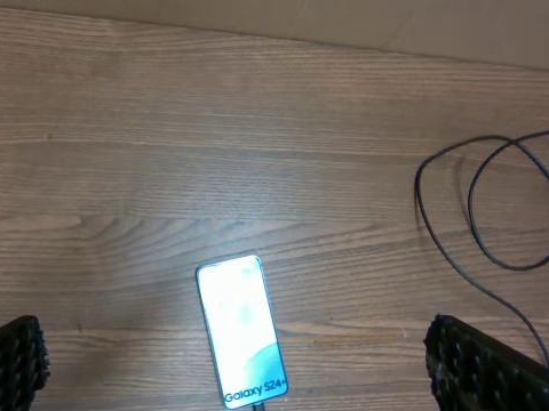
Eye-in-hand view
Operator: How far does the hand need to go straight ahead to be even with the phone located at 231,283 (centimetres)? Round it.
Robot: approximately 27 cm
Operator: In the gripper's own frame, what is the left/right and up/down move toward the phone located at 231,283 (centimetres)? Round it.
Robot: 1 cm right; 19 cm down
